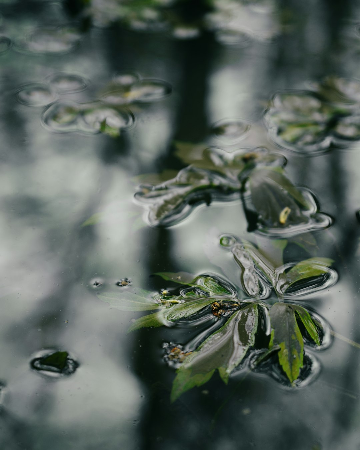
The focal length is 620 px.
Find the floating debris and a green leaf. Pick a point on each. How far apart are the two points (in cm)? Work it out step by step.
Floating debris: pixel (54, 364), depth ≈ 31.2 cm
Green leaf: pixel (218, 352), depth ≈ 31.0 cm
Difference in the image plane ≈ 8.3 cm
Depth difference = 31.2 − 31.0 = 0.2 cm
Distance = √(difference in the image plane² + depth difference²) = √(8.3² + 0.2²) = 8.3 cm
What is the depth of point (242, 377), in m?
0.308
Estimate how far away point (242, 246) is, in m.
0.358
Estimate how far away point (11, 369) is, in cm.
31.3
